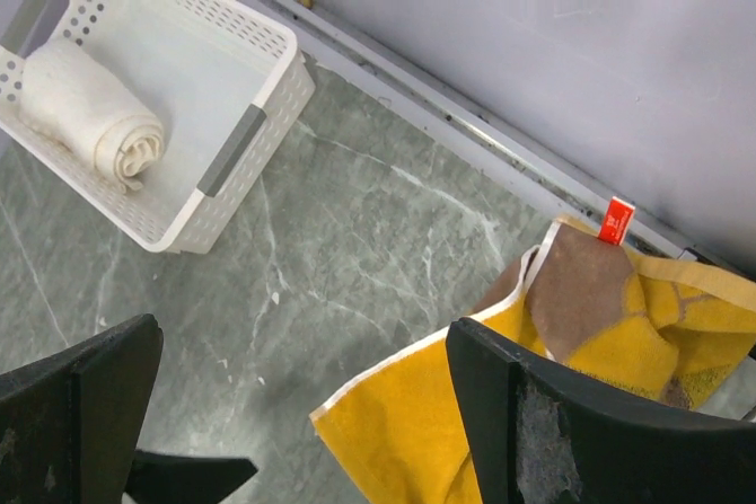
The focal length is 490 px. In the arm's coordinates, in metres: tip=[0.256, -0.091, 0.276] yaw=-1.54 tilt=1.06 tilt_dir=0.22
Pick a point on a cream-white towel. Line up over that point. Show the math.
Cream-white towel: at (81, 107)
Where the gripper would land: (419, 339)
Offset right in the picture ≈ -0.300 m
Offset up in the picture ≈ 0.214 m
Picture right, in the arm's axes = (cos(yaw), sin(yaw)) = (cos(-1.54), sin(-1.54)) = (0.031, -1.000)
Picture up, in the arm's axes = (-sin(yaw), cos(yaw)) = (1.000, 0.031)
Move = offset right · picture right + offset up · picture up = -0.300 · (0.031, -1.000) + 0.214 · (1.000, 0.031) = (0.205, 0.307) m
New position = tip + move = (0.256, -0.091) + (0.205, 0.307) = (0.461, 0.216) m
Length of the move = √(0.205² + 0.307²) = 0.369 m
Lined up to begin with (within 0.02 m)? 0.369 ≥ 0.02, so no
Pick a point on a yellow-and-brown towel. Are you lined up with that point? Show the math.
Yellow-and-brown towel: at (652, 321)
Where the gripper would land: (419, 339)
Offset right in the picture ≈ 0.156 m
Offset up in the picture ≈ 0.010 m
Picture right, in the arm's axes = (cos(yaw), sin(yaw)) = (cos(-1.54), sin(-1.54)) = (0.031, -1.000)
Picture up, in the arm's axes = (-sin(yaw), cos(yaw)) = (1.000, 0.031)
Move = offset right · picture right + offset up · picture up = 0.156 · (0.031, -1.000) + 0.010 · (1.000, 0.031) = (0.015, -0.156) m
New position = tip + move = (0.256, -0.091) + (0.015, -0.156) = (0.271, -0.247) m
Length of the move = √(0.015² + (-0.156)²) = 0.157 m
Lined up (within 0.02 m)? 0.157 ≥ 0.02, so no
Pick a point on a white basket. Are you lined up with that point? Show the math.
White basket: at (204, 59)
Where the gripper would land: (419, 339)
Offset right in the picture ≈ -0.207 m
Offset up in the picture ≈ 0.283 m
Picture right, in the arm's axes = (cos(yaw), sin(yaw)) = (cos(-1.54), sin(-1.54)) = (0.031, -1.000)
Picture up, in the arm's axes = (-sin(yaw), cos(yaw)) = (1.000, 0.031)
Move = offset right · picture right + offset up · picture up = -0.207 · (0.031, -1.000) + 0.283 · (1.000, 0.031) = (0.277, 0.216) m
New position = tip + move = (0.256, -0.091) + (0.277, 0.216) = (0.533, 0.125) m
Length of the move = √(0.277² + 0.216²) = 0.351 m
Lined up (within 0.02 m)? 0.351 ≥ 0.02, so no
